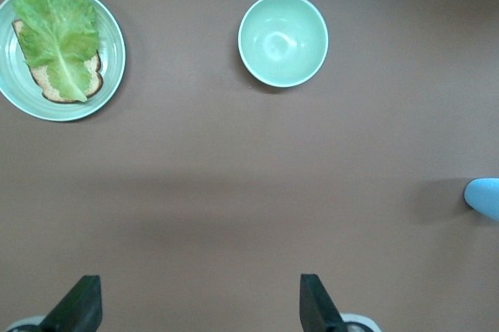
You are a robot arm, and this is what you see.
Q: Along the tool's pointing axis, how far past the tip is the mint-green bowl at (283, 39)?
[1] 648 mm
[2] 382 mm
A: [2]
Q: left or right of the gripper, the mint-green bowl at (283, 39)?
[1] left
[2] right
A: [2]
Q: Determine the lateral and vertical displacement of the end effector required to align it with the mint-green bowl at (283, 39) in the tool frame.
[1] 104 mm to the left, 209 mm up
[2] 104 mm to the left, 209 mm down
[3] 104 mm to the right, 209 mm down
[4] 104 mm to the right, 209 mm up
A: [4]
